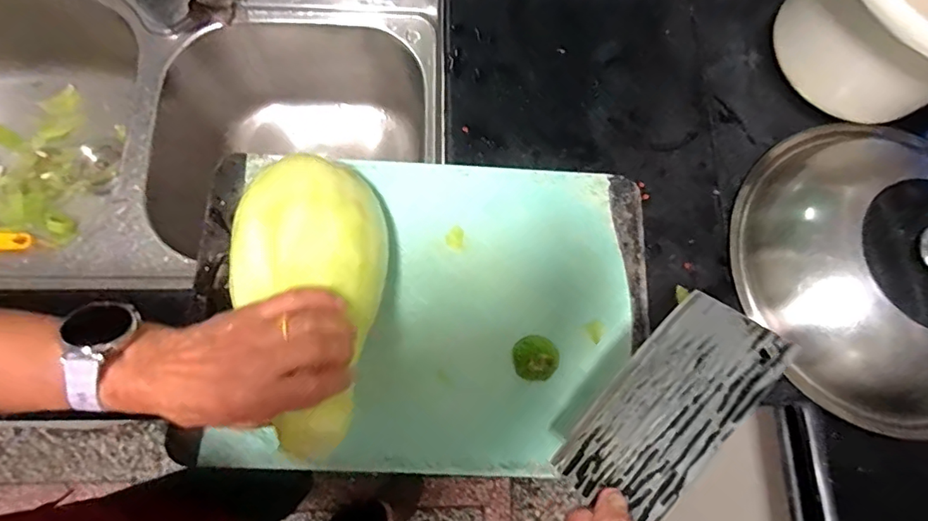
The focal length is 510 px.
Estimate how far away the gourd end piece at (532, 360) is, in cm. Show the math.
Opposite edges: (511, 358), (559, 358)
Physical size ≈ 4.5 cm
Size in pixels = 559 − 511 = 48 px
Distance = focal length × physical size ÷ size in pixels = 510 × 4.5 ÷ 48 = 47.8 cm
